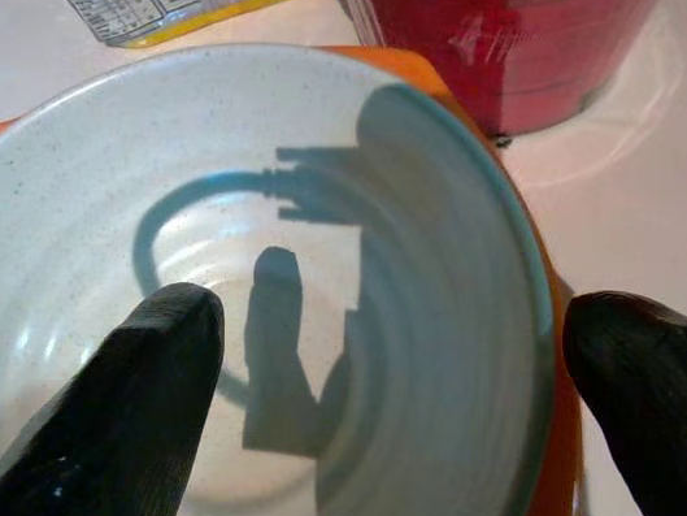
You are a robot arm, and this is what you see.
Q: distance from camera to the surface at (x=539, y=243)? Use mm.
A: 101 mm.
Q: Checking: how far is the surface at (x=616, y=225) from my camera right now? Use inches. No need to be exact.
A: 7 in.
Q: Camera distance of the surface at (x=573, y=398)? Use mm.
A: 92 mm.
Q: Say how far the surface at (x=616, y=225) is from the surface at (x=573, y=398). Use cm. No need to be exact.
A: 10 cm.
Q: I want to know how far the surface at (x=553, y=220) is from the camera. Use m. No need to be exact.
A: 0.18 m.
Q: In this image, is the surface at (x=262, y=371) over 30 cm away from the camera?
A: No.
